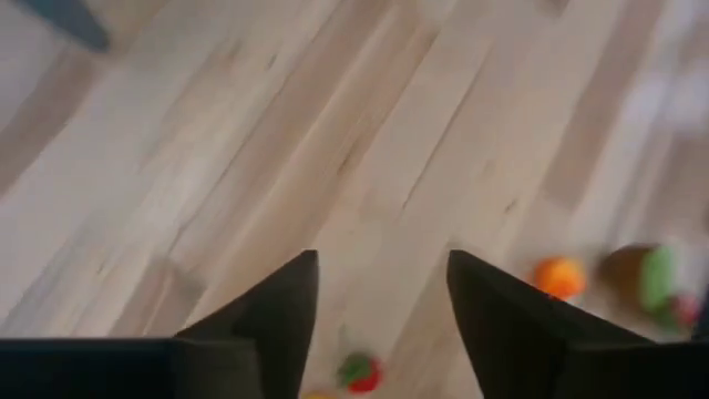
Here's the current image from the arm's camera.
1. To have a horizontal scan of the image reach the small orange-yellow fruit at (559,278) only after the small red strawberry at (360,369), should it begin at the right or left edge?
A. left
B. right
A. left
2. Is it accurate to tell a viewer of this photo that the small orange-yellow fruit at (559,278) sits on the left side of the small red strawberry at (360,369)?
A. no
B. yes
A. no
